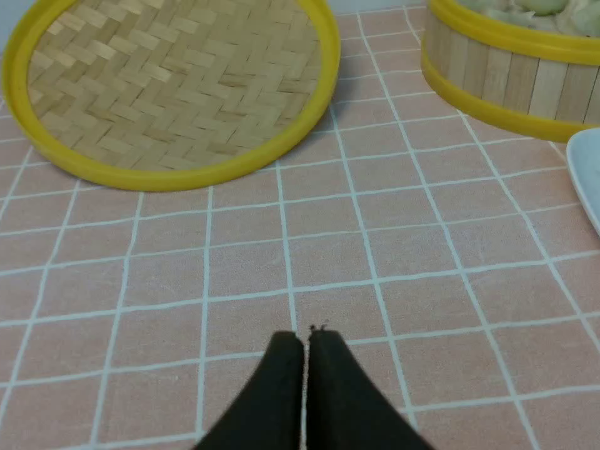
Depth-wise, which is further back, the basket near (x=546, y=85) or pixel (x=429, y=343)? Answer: My answer is the basket near (x=546, y=85).
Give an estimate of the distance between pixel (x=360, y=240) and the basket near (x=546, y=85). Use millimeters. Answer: That's roughly 168 millimeters.
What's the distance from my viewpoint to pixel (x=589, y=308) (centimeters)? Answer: Its depth is about 29 centimeters.
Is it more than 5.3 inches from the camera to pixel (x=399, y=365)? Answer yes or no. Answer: yes
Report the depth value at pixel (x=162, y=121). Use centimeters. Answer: Estimated at 44 centimeters.
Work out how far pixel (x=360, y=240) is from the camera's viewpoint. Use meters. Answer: 0.34 meters from the camera.
